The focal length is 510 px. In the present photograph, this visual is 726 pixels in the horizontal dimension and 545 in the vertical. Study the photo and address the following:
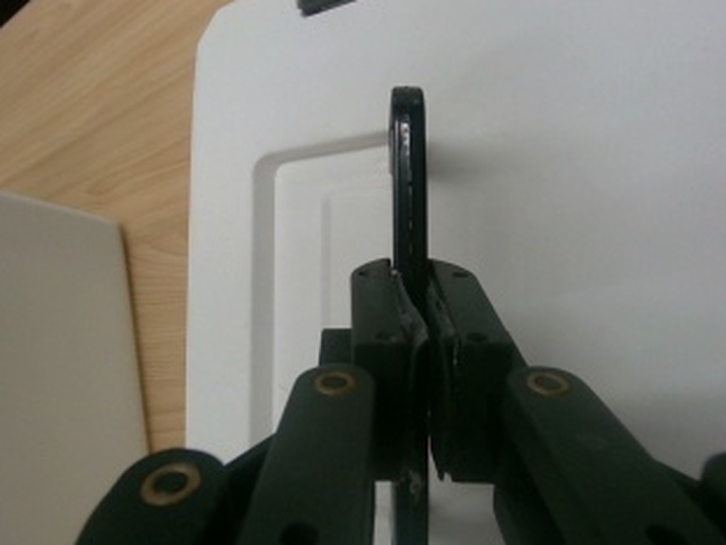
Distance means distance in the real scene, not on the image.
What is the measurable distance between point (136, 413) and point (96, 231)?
0.11m

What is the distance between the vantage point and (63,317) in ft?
0.89

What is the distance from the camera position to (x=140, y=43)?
1.139 feet

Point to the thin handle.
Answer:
(406, 168)

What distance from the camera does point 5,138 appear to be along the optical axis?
1.456ft

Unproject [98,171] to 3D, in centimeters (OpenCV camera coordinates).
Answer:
(-18.6, -7.1, 35.5)

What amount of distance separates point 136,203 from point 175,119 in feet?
0.20

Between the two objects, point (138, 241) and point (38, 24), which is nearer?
point (138, 241)

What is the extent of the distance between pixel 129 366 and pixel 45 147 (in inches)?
8.74

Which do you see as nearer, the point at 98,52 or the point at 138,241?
the point at 138,241

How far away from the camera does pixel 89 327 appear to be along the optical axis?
28.1 cm

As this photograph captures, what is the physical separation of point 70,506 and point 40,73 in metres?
0.36

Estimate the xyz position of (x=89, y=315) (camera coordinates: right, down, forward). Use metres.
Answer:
(-0.154, 0.024, 0.284)

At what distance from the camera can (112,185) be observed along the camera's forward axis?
344 millimetres

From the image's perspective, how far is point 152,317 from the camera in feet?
1.00

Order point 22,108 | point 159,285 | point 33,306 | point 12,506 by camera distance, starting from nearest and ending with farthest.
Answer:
point 12,506
point 33,306
point 159,285
point 22,108

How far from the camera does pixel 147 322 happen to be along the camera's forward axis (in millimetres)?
306

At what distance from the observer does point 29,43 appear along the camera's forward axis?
44.3 centimetres

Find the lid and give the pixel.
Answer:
(592, 227)
